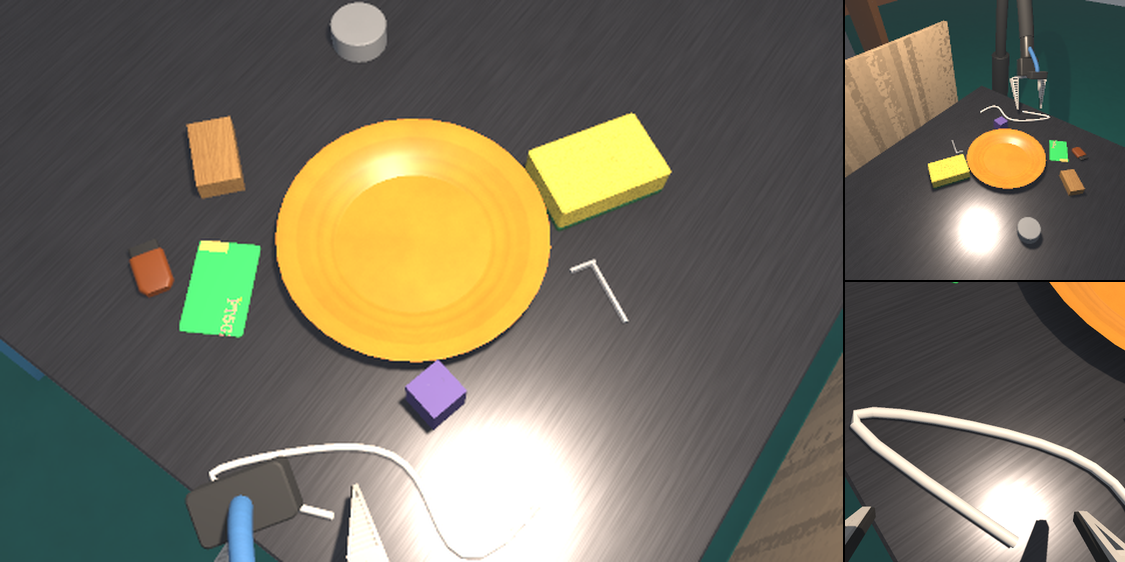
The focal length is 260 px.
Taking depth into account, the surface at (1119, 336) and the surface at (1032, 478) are 10.6 centimeters apart.
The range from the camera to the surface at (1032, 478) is 14.0 centimeters.
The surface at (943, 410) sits 14.5 centimeters from the camera.
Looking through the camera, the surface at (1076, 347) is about 18.4 centimeters away.
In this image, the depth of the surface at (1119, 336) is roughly 17.0 centimeters.
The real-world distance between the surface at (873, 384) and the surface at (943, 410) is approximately 4.1 centimeters.
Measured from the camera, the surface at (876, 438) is 12.7 centimeters away.
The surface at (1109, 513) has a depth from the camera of 14.0 centimeters.
